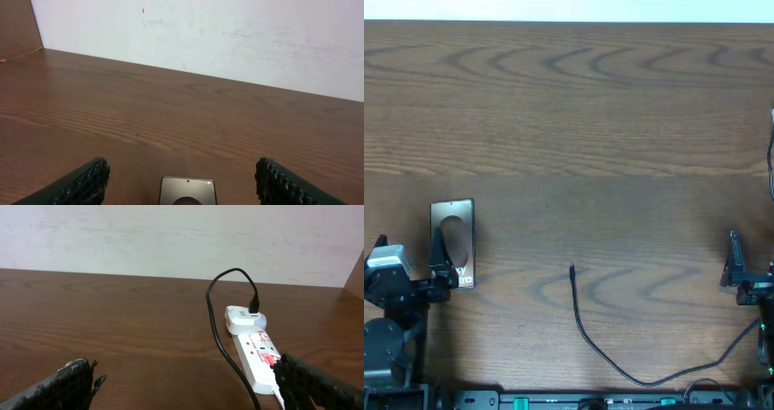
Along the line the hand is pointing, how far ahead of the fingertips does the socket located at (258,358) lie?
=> 0.168m.
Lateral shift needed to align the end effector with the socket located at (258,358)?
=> 0.128m right.
